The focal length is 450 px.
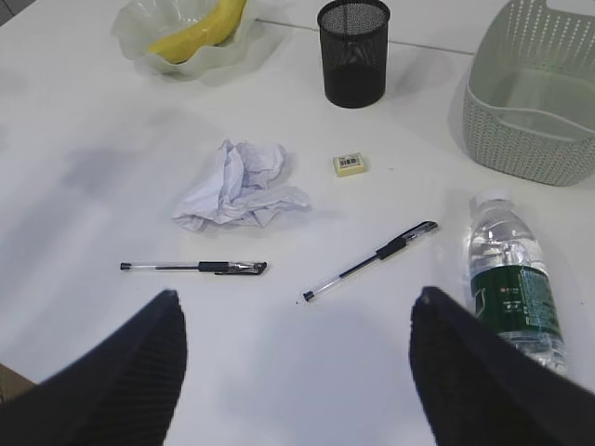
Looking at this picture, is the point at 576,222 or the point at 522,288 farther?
the point at 576,222

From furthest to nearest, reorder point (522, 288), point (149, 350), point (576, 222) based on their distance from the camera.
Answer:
point (576, 222) > point (522, 288) > point (149, 350)

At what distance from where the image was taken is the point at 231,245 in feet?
1.56

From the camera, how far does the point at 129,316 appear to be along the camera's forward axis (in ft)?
1.45

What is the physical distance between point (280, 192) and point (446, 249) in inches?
6.76

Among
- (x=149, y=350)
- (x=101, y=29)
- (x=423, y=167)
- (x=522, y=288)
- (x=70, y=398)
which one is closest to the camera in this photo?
(x=70, y=398)

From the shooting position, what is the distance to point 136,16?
0.71 metres

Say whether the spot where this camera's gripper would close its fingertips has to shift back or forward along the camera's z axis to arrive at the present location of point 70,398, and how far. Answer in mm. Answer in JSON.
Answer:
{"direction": "back", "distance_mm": 50}

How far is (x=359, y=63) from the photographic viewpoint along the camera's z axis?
1.740ft

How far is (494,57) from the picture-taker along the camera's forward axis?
0.54m

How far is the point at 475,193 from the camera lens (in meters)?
0.48

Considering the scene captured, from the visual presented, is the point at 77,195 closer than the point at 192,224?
No

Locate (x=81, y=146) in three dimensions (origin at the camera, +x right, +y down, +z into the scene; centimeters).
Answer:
(-28.8, -7.8, 60.4)

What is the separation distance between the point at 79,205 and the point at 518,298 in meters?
0.47

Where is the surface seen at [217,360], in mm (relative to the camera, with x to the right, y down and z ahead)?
(-73, 137, 405)

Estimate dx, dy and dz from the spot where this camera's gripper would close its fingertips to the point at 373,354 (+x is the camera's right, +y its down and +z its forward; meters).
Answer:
(0.064, 0.102, 0.270)

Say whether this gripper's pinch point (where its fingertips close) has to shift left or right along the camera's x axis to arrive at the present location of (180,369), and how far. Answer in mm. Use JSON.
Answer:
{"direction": "left", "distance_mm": 28}

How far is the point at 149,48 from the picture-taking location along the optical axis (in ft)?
2.12

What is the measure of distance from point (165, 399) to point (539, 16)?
593mm

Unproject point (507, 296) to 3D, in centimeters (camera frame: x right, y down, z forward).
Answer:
(15.8, 7.0, 35.0)

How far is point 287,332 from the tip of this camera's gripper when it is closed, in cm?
30.4

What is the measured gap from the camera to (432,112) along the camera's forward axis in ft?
1.84

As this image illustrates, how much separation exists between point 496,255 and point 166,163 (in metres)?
0.39

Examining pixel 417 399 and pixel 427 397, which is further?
pixel 417 399

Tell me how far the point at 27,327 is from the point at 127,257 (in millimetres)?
111

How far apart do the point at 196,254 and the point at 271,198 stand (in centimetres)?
9.9

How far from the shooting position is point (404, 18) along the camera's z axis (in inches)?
27.17
